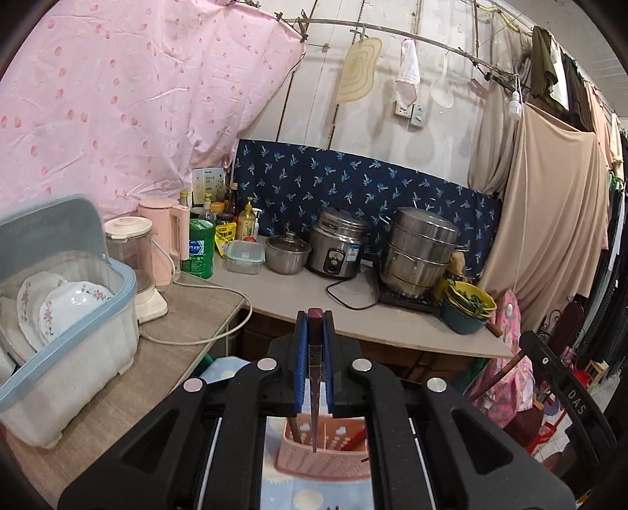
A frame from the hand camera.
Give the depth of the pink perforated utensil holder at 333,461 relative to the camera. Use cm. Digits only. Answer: 25.5
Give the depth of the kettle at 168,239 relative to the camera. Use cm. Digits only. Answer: 58.6
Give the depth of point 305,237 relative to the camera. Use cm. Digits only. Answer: 125.9
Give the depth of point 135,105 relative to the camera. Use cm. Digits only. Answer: 41.8
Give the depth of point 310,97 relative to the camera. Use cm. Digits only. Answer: 109.7
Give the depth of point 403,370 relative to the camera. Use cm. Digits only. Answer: 91.7
